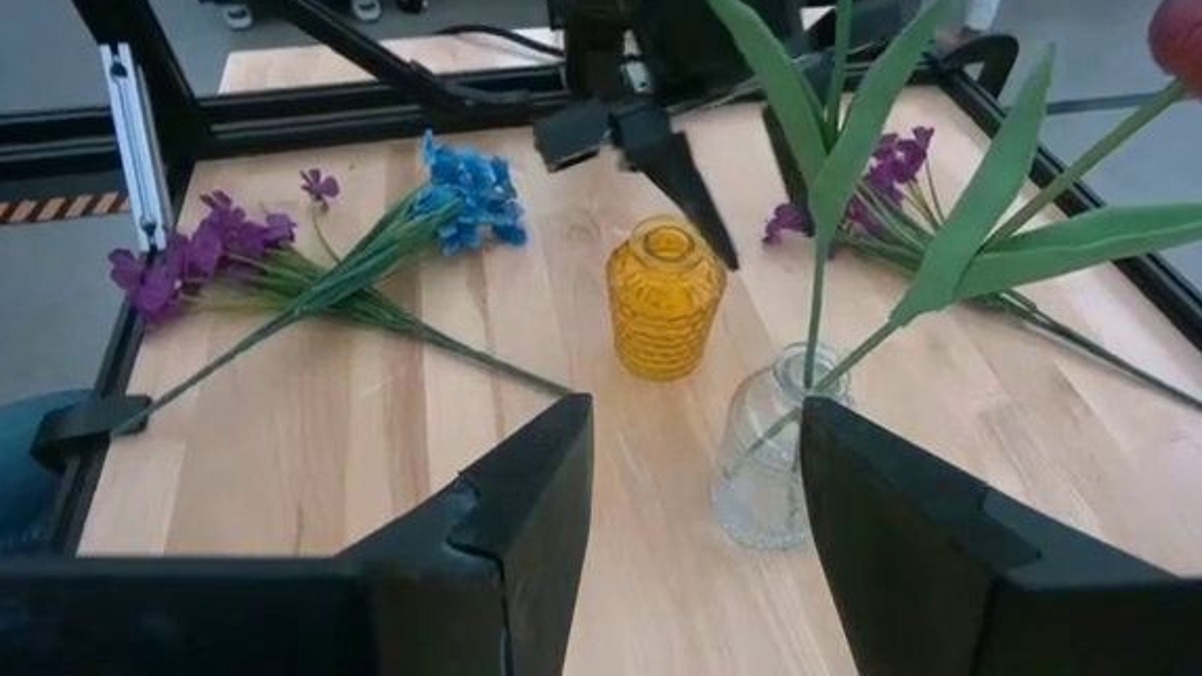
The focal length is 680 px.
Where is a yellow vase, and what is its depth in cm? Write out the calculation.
Location: (663, 267)
Endpoints: (611, 298), (720, 298)
Apparent size = 720 − 611 = 109 px
True size ≈ 6.4 cm
Depth = focal length × true size / apparent size = 680 × 6.4 / 109 = 39.9 cm
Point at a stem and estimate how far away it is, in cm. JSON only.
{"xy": [1171, 95], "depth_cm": 16.2}
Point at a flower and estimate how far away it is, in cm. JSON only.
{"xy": [324, 185], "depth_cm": 53.4}
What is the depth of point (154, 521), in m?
0.370
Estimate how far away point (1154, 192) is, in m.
2.012
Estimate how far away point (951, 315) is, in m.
0.497
